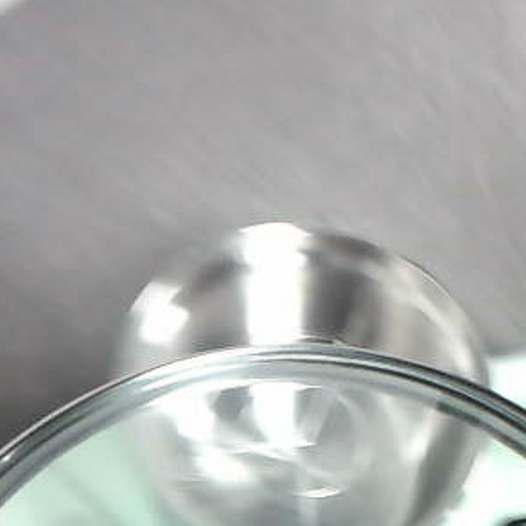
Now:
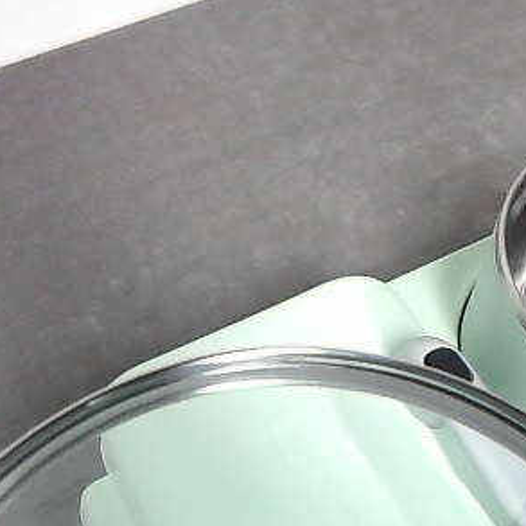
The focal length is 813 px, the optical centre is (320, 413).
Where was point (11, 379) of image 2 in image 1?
out of view
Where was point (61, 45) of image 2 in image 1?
out of view
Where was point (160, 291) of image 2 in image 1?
out of view
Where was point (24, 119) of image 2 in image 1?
out of view
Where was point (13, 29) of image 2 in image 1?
out of view
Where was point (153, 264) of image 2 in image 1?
out of view
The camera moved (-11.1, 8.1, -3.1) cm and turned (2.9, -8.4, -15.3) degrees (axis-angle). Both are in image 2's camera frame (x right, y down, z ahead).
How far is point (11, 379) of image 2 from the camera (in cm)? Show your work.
In image 1: out of view, so can't triangulate
Estimated depth ≈ 47.6 cm
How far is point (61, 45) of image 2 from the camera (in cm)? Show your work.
In image 1: out of view, so can't triangulate
Estimated depth ≈ 59.5 cm
